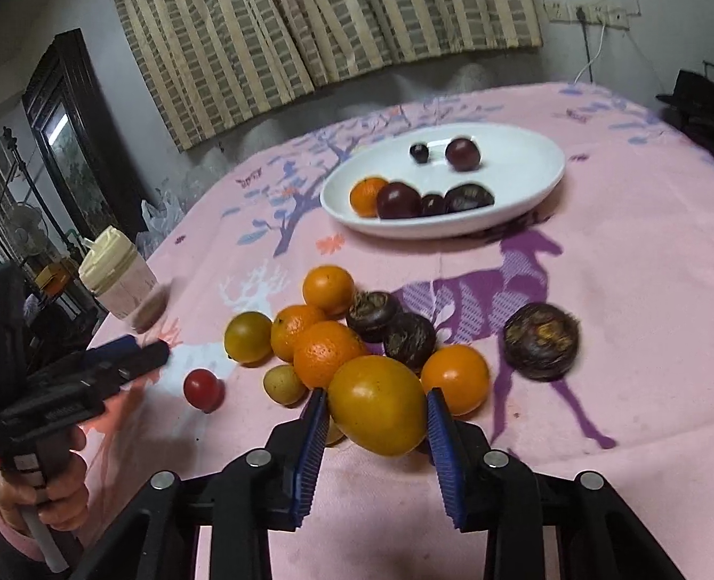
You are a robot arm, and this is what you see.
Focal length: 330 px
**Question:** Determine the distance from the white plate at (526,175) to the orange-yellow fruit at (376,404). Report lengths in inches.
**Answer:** 11.5 in

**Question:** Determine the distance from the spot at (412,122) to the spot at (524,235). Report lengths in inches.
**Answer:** 16.5 in

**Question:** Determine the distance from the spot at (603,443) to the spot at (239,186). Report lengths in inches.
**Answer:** 26.3 in

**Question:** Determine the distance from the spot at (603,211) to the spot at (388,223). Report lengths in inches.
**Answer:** 7.5 in

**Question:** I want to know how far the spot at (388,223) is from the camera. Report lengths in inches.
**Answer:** 9.6 in

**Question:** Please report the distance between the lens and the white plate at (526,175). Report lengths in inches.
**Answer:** 11.4 in

